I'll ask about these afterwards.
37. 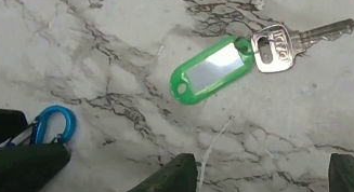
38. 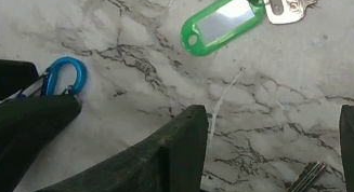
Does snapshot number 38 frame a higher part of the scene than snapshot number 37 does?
no
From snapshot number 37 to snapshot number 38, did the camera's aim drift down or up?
down
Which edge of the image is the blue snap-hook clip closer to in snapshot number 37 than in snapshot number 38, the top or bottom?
bottom
